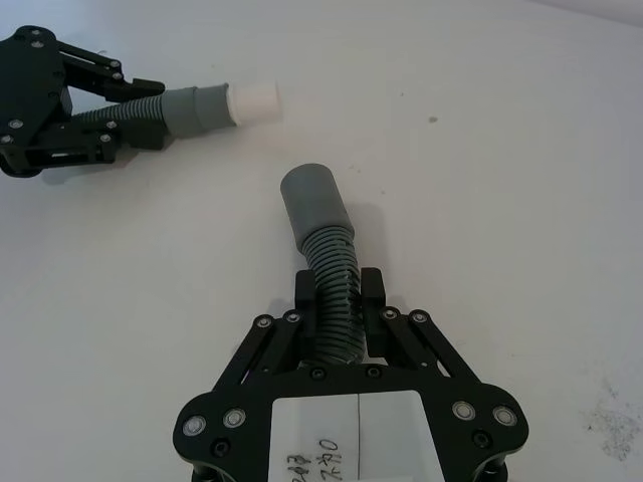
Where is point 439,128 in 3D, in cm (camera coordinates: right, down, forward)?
(6.4, -6.2, 21.7)

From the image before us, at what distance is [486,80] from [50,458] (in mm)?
282

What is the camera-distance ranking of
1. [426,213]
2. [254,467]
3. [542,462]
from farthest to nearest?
[426,213] → [542,462] → [254,467]

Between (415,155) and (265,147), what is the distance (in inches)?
3.21

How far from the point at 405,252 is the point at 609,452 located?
105mm

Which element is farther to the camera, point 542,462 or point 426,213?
point 426,213

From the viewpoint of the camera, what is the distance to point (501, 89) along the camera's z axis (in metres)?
0.23

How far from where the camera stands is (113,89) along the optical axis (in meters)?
0.22

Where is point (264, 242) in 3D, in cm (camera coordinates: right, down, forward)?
(-2.8, 0.1, 19.2)

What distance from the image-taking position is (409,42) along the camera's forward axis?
251 millimetres

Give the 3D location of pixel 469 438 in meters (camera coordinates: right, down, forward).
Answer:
(0.035, 0.048, 0.095)

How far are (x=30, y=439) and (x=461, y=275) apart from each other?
192mm

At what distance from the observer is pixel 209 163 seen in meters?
0.22

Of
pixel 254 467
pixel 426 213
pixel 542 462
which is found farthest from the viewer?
pixel 426 213

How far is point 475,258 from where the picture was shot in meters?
0.18

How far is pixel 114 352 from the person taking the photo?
0.564ft

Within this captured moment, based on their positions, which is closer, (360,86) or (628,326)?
(628,326)

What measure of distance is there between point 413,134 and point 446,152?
0.02 m

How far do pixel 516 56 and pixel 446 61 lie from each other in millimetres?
42

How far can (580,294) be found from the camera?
0.552ft

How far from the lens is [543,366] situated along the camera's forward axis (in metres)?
0.16

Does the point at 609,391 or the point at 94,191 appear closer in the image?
the point at 609,391

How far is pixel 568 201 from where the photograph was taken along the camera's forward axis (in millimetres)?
190
